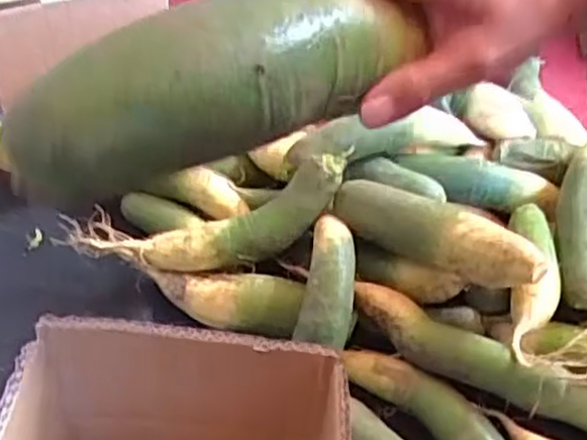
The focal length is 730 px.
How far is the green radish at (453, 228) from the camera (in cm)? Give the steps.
Endpoints: (337, 195), (543, 275)
True size ≈ 22.1 cm
Apparent size = sqrt((543 - 337)^2 + (275 - 195)^2) = 221 px
Distance from the camera = focal length * true size / apparent size = 730 * 22.1 / 221 = 73.0 cm
